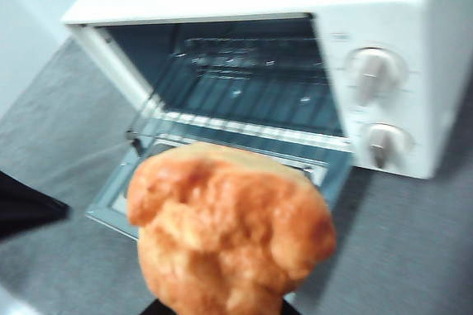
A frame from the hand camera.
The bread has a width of 46 mm.
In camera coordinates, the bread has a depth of 80 mm.
